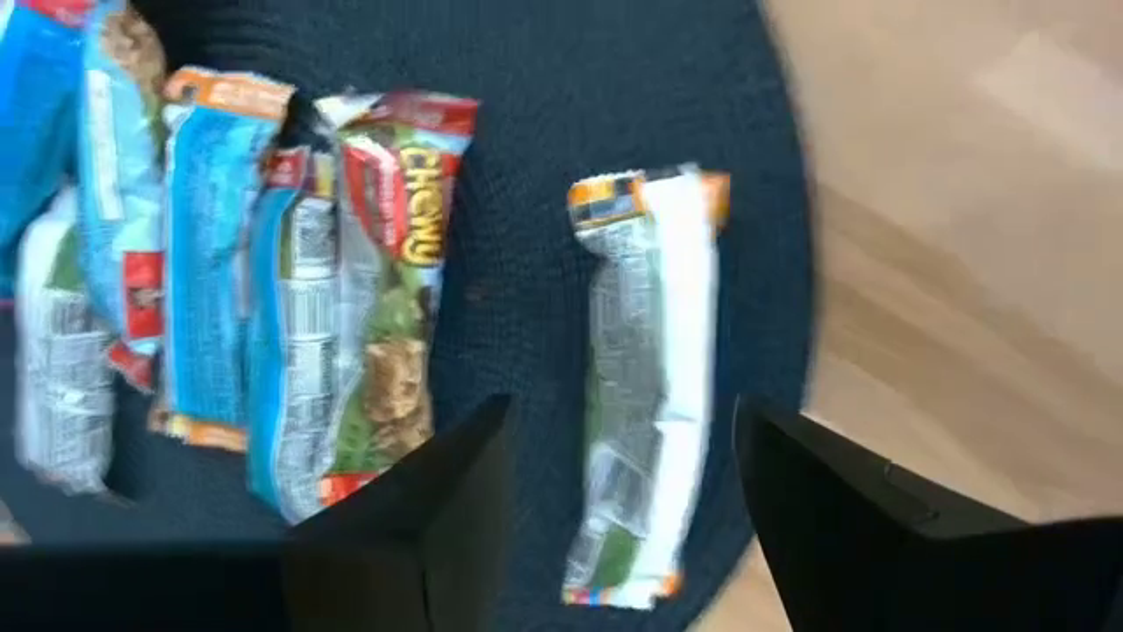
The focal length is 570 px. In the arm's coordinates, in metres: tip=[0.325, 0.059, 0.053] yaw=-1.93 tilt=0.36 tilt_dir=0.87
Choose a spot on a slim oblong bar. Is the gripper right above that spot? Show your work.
Slim oblong bar: pixel (641, 387)
Spot straight below the gripper: (667, 352)
Gap right in the picture: about -0.007 m
Gap up in the picture: about -0.011 m
Picture right, in the arm's axes = (cos(yaw), sin(yaw)) = (cos(-1.93), sin(-1.93)) = (-0.352, -0.936)
Picture up, in the arm's axes = (-sin(yaw), cos(yaw)) = (0.936, -0.352)
Move = gap right * picture right + gap up * picture up = -0.007 * (-0.352, -0.936) + (-0.011) * (0.936, -0.352) = (-0.008, 0.010) m
Goal = tip + move = (0.325, 0.059) + (-0.008, 0.010) = (0.317, 0.069) m
Length of the move = sqrt((-0.008)^2 + 0.010^2) = 0.013 m
Lined up (within 0.02 m)? 0.013 < 0.02, so yes
